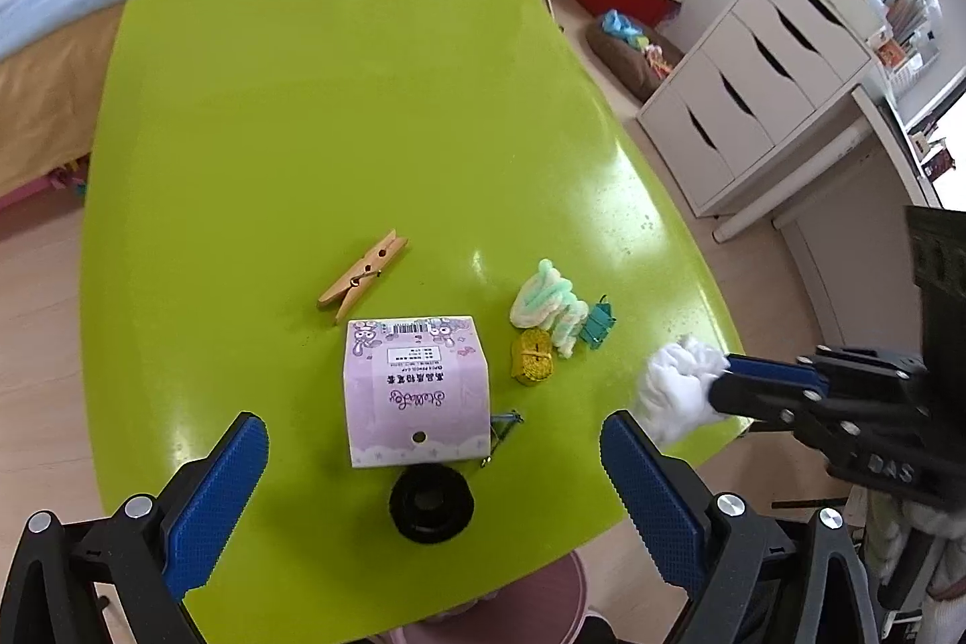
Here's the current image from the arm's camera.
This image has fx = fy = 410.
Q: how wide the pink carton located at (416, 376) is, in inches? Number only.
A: 2.5
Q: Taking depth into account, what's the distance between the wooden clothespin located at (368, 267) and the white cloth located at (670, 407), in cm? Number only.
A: 15.5
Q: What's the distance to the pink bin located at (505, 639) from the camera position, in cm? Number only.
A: 37.5
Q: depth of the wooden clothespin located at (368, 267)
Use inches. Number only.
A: 8.2
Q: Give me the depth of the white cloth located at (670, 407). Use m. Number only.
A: 0.138
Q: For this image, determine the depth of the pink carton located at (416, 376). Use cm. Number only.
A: 17.7
